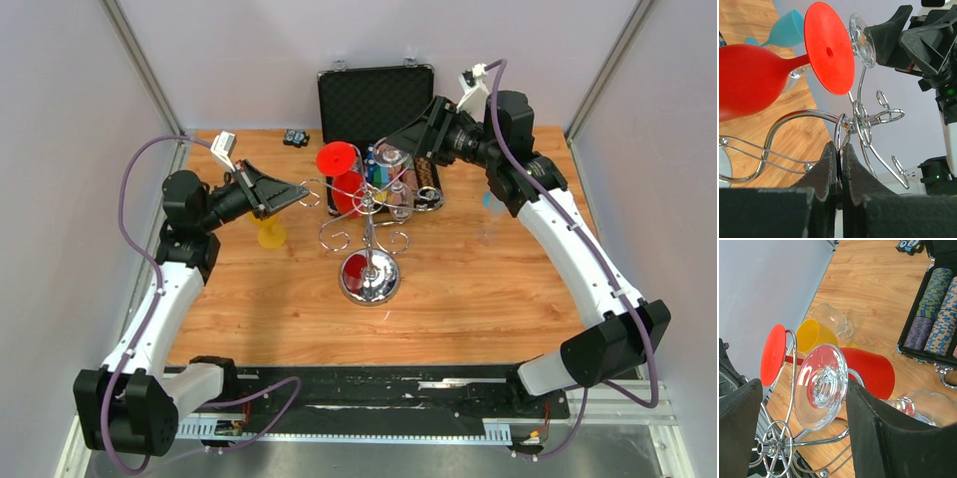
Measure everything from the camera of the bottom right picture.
Looking through the camera, the spot at (874,446) is about 7 cm away.
The estimated depth of the spot at (782,287) from the camera is 78 cm.
Measured from the camera, the closer of the spot at (806,311) and the spot at (719,387) is the spot at (719,387).
When the spot at (768,327) and the spot at (867,360) are compared by camera distance, the farther is the spot at (768,327).
